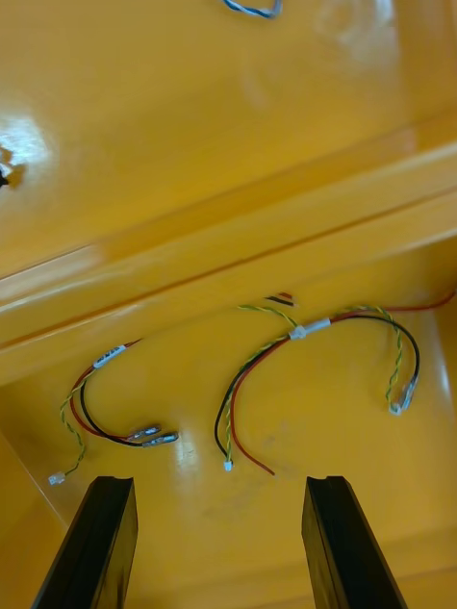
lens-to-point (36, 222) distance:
19.4 cm.
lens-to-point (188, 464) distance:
24.9 cm.
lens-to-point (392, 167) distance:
12.6 cm.
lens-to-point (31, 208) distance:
19.2 cm.
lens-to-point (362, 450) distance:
24.6 cm.
